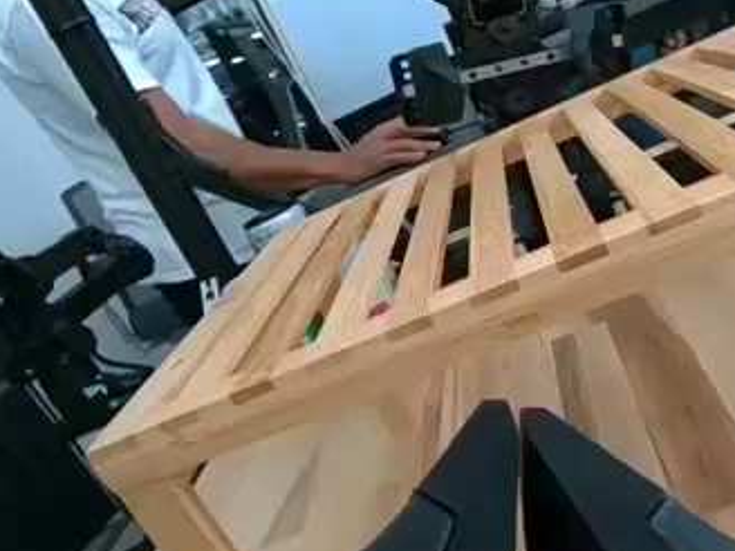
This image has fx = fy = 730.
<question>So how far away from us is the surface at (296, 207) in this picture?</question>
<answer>0.679 meters</answer>
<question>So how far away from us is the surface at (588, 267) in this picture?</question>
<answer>0.199 meters</answer>
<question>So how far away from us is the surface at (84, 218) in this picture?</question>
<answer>3.347 meters</answer>
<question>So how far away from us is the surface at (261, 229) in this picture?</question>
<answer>0.661 meters</answer>
